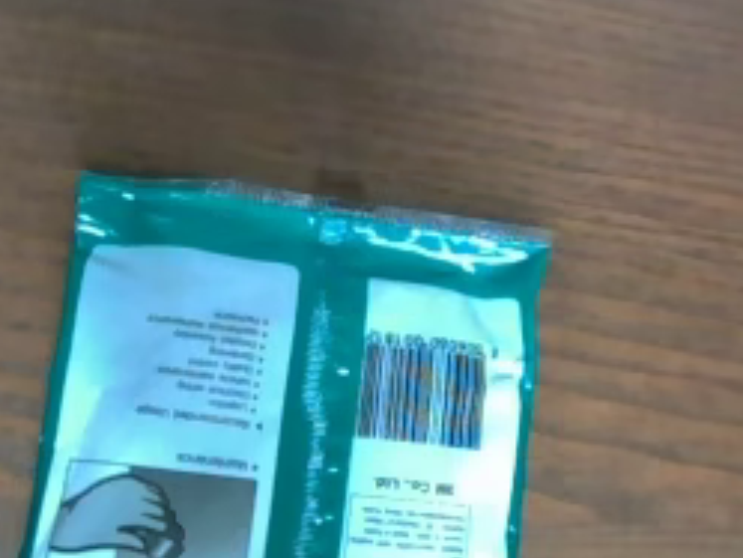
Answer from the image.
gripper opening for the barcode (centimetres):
3.4
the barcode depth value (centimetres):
27.7
